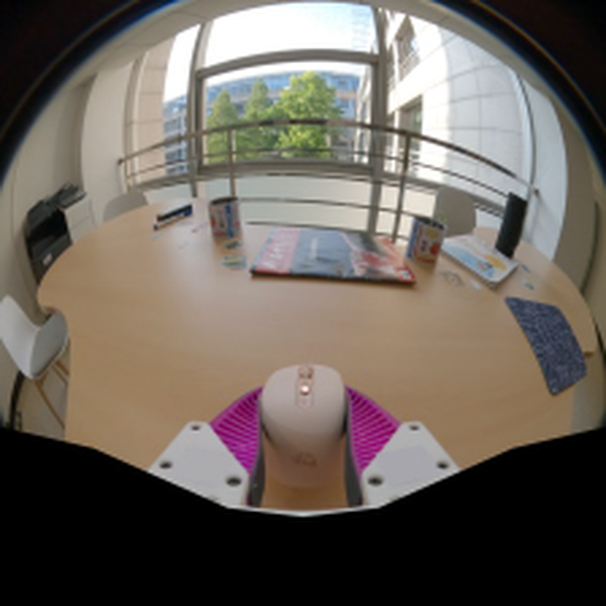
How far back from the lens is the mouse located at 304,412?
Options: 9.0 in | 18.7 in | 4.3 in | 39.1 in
4.3 in
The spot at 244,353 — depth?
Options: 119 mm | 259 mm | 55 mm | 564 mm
259 mm
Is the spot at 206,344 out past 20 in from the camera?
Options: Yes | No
No
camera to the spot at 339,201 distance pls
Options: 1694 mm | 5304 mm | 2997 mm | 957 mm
1694 mm
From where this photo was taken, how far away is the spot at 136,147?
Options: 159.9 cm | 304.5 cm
159.9 cm
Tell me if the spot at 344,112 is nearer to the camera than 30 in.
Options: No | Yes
No
